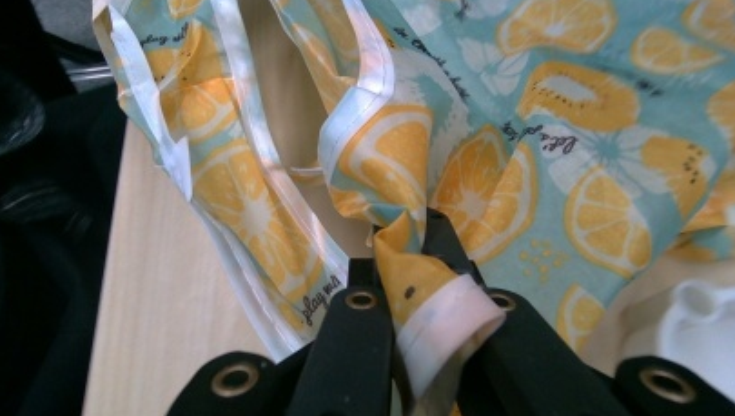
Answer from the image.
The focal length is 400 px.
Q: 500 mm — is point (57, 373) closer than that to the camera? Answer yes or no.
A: Yes
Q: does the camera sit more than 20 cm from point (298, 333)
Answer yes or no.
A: No
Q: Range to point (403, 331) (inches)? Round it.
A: 3
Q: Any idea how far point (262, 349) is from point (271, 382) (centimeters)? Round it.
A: 13
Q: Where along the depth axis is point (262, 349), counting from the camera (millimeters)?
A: 175
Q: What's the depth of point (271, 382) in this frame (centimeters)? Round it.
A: 6
